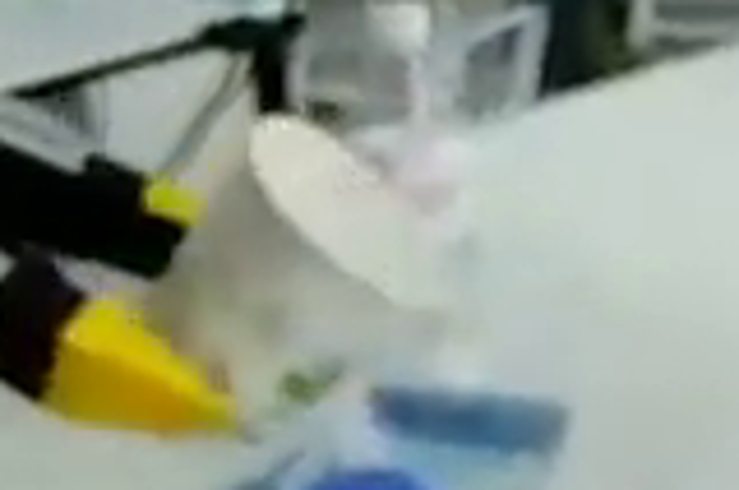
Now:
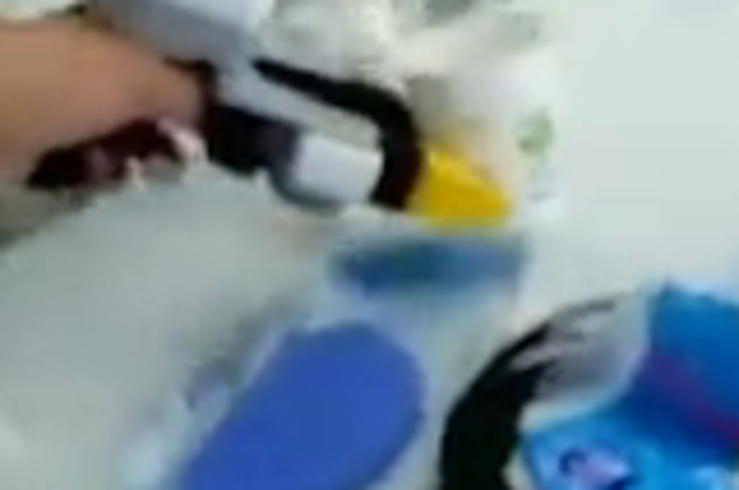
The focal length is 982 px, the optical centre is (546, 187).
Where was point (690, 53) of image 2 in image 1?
[733, 209]
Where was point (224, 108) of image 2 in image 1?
moved
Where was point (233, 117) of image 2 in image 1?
moved
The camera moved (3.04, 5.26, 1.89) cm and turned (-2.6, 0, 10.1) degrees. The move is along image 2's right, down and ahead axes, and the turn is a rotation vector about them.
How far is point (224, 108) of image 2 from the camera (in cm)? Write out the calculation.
In image 1: it moved, so can't triangulate
Depth by eye ≈ 33.4 cm
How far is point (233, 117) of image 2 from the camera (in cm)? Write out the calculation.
In image 1: it moved, so can't triangulate
Depth by eye ≈ 33.6 cm
